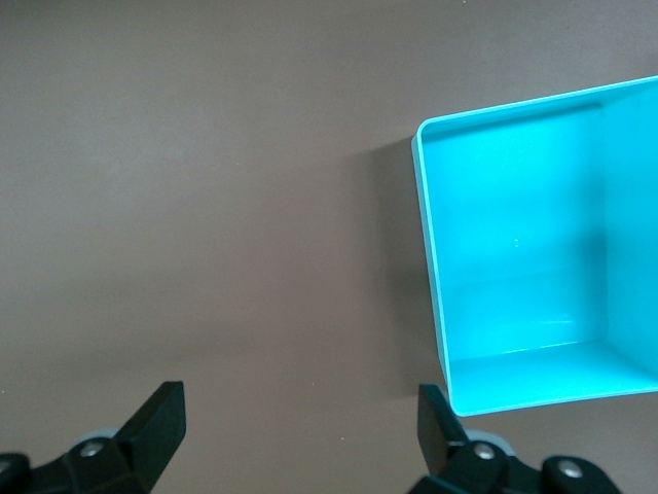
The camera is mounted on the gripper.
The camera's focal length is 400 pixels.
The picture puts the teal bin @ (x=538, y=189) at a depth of 478 millimeters.
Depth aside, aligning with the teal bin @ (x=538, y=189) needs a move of 264 millimeters right and 94 millimeters up.
